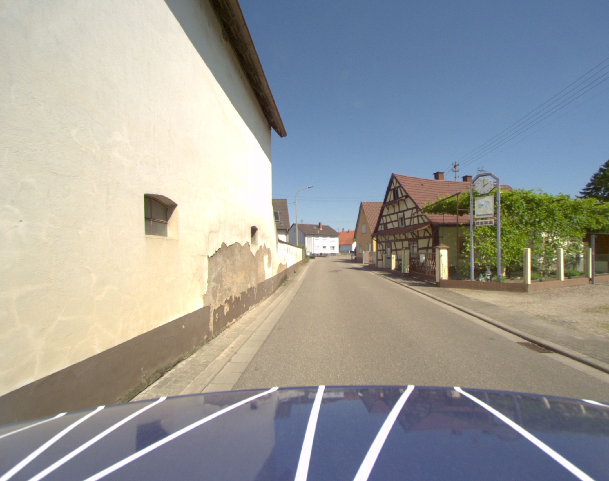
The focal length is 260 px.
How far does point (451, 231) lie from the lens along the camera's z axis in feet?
52.3

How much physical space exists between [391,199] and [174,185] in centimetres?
1849

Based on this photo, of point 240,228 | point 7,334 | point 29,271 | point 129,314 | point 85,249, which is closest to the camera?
point 7,334

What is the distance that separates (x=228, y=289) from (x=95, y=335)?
2974 mm

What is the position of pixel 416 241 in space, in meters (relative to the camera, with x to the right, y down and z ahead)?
(7.71, 0.08, 17.53)

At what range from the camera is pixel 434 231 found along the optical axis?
1587cm

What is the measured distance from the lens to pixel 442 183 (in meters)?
20.4

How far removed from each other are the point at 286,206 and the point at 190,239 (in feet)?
117

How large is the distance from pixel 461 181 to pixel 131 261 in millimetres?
23715

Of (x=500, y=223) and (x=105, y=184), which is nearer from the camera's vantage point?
(x=105, y=184)

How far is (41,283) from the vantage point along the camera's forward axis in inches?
77.5

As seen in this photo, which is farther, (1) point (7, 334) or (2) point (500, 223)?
(2) point (500, 223)

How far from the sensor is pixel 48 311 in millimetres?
2000

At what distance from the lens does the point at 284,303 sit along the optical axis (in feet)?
28.0

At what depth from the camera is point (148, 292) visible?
302 centimetres

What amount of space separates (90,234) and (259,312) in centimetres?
524

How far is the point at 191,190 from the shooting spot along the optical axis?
4022 millimetres

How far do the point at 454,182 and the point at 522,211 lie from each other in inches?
413

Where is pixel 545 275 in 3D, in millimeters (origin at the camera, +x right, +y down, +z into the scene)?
(11332, 1654, 11502)

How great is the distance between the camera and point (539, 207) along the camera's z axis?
37.9 ft

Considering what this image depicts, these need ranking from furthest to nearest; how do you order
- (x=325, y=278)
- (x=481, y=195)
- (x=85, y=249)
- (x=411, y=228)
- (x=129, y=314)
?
(x=411, y=228), (x=325, y=278), (x=481, y=195), (x=129, y=314), (x=85, y=249)

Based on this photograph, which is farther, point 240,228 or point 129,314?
point 240,228

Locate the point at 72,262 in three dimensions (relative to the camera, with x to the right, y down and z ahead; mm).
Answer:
(-1802, 177, 2190)
